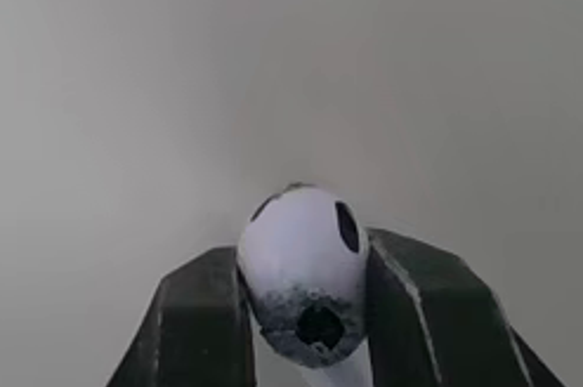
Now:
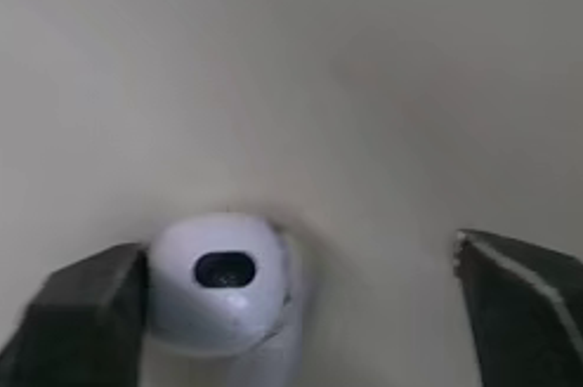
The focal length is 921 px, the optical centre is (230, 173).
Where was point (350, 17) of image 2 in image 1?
out of view
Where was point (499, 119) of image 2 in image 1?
out of view
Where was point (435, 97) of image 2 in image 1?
out of view
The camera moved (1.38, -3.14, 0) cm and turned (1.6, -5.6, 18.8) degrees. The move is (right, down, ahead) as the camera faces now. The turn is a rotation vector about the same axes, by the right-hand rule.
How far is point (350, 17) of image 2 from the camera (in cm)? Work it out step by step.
In image 1: out of view, so can't triangulate
Depth by eye ~ 10.4 cm
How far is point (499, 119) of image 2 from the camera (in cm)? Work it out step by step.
In image 1: out of view, so can't triangulate
Depth by eye ~ 10.5 cm
